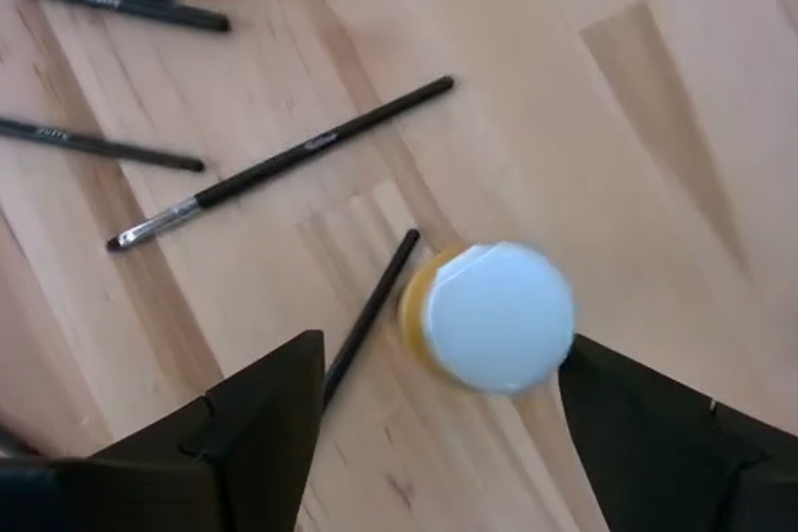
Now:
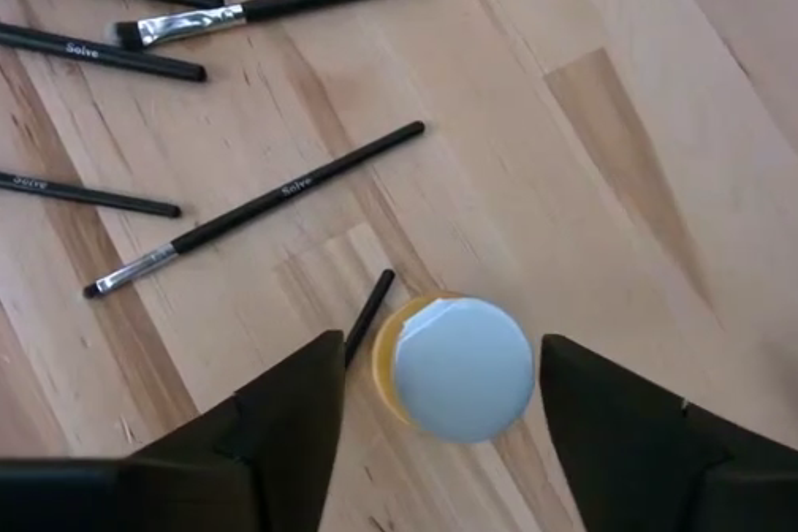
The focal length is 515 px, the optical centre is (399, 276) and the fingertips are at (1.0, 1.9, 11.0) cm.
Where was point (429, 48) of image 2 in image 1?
out of view
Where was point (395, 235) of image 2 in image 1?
[420, 194]
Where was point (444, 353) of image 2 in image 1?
[479, 304]
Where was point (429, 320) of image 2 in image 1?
[467, 265]
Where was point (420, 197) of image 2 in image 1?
[447, 154]
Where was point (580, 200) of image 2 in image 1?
[613, 160]
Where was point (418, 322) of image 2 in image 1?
[455, 267]
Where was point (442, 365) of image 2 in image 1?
[476, 316]
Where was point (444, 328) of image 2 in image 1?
[481, 275]
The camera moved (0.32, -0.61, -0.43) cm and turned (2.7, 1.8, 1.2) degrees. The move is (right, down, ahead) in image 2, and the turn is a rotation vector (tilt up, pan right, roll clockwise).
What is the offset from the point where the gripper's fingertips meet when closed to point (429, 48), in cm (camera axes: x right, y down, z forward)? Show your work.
Match in image 1: out of view, so can't triangulate
Estimated depth: about 21.2 cm
Right of the camera = (x - centre x) * depth / focal length = (429 - 399) * 21.2 / 515 = 1.2 cm
Down from the camera = (y - centre y) * depth / focal length = (48 - 276) * 21.2 / 515 = -9.4 cm
From the fingertips = (right, down, depth) - fingertips = (1.2, -9.4, 21.2) - (1.0, 1.9, 11.0) = (0.2, -11.3, 10.2) cm
Between the fingers? no
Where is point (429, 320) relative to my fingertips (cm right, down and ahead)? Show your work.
Match in image 1: (467, 265)
Lens distortion: small
With the camera's turn undone = (467, 265) rotated by (-2.7, -1.8, -1.2) degrees = (451, 288)
Disparity in y = 288 - 320 = -32 px
Pixels from centre = 288 - 276 = 12 px
Depth = (focal length * move down - pixels from centre * move ahead) / disparity = (515 * (-0.61) - 12 * (-0.43)) / (-32) = (-314.15 - (-5.16)) / (-32) = -308.99 / (-32) = 9.7 cm
Right of the camera = (x - centre x) * depth / focal length = (429 - 399) * 9.7 / 515 = 0.6 cm
Down from the camera = (y - centre y) * depth / focal length = (320 - 276) * 9.7 / 515 = 0.8 cm
From the fingertips = (right, down, depth) - fingertips = (0.6, 0.8, 9.7) - (1.0, 1.9, 11.0) = (-0.4, -1.1, -1.3) cm
Between the fingers? maybe
